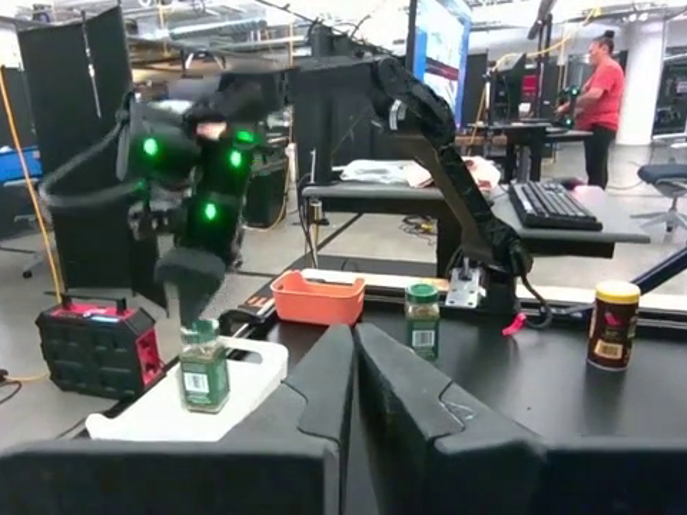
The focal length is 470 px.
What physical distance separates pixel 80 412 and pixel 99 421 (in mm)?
1800

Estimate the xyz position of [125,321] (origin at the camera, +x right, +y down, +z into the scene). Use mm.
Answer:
(-893, 260, 1830)

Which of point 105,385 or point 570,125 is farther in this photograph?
point 570,125

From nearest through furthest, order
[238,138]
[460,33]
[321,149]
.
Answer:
[238,138]
[321,149]
[460,33]

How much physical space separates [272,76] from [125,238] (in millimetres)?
2714

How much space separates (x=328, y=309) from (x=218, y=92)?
407mm

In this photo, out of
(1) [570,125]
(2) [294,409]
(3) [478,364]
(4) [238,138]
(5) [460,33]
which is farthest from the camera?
(1) [570,125]

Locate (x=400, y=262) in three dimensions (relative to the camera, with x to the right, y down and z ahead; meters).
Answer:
(0.419, 0.038, 3.552)

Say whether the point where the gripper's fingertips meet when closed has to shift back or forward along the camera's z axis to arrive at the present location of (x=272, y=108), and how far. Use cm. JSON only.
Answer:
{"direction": "forward", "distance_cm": 34.5}

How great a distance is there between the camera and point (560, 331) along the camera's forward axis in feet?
2.412

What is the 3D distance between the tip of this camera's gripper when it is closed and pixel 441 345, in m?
0.617

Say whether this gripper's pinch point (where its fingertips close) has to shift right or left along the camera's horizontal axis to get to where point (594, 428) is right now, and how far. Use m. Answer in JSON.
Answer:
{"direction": "right", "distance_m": 0.269}

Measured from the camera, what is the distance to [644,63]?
13.630ft

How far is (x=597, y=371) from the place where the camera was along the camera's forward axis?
0.626 metres

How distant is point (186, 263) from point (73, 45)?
2826mm

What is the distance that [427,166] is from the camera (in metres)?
0.638

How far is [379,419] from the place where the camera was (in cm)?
8.0

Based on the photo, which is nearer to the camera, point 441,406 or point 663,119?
point 441,406

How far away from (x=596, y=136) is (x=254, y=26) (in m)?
3.367

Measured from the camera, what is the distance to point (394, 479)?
0.073 meters

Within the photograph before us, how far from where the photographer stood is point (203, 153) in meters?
0.445

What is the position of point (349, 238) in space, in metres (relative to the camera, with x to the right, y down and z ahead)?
(0.050, -0.175, 4.243)

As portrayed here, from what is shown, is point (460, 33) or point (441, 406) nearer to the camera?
point (441, 406)

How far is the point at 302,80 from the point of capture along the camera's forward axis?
1.571 ft

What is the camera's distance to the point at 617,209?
1.201 m

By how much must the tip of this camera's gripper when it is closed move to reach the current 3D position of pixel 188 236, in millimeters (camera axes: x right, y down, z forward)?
(-161, -41, 353)

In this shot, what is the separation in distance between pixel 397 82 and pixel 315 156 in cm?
71.3
